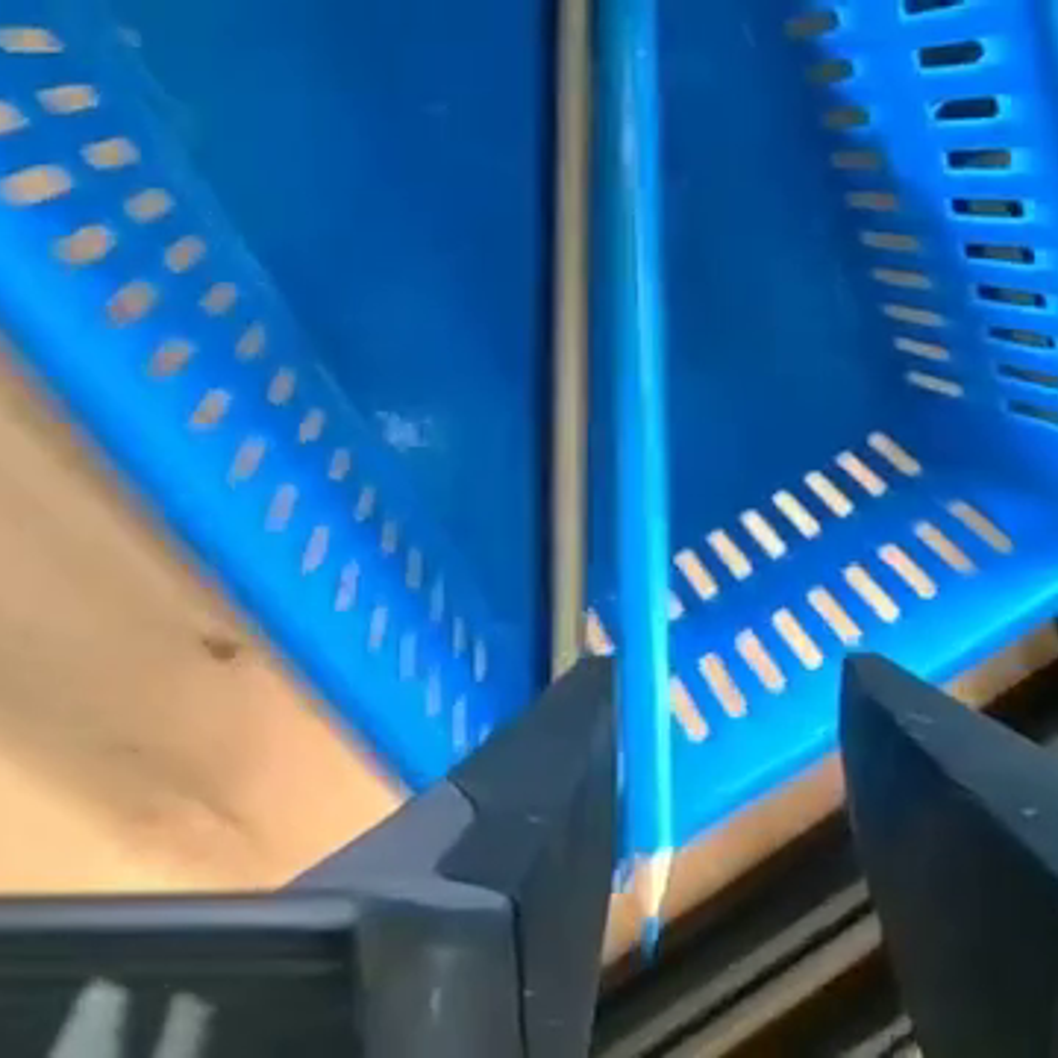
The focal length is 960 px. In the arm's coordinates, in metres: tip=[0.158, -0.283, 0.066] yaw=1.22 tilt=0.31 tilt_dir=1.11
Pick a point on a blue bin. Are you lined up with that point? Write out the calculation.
Blue bin: at (430, 383)
Going straight down, the gripper lands at: (599, 501)
Error right in the image ≈ -0.027 m
Error up in the image ≈ 0.021 m
Image right, in the arm's axes = (cos(yaw), sin(yaw)) = (cos(1.22), sin(1.22)) = (0.344, 0.939)
Image up, in the arm's axes = (-sin(yaw), cos(yaw)) = (-0.939, 0.344)
Move = error right × image right + error up × image up = -0.027 × (0.344, 0.939) + 0.021 × (-0.939, 0.344) = (-0.029, -0.018) m
Goal = tip + move = (0.158, -0.283) + (-0.029, -0.018) = (0.129, -0.301) m
Length of the move = √((-0.029)² + (-0.018)²) = 0.034 m
Lined up (within 0.02 m)? 0.034 ≥ 0.02, so no
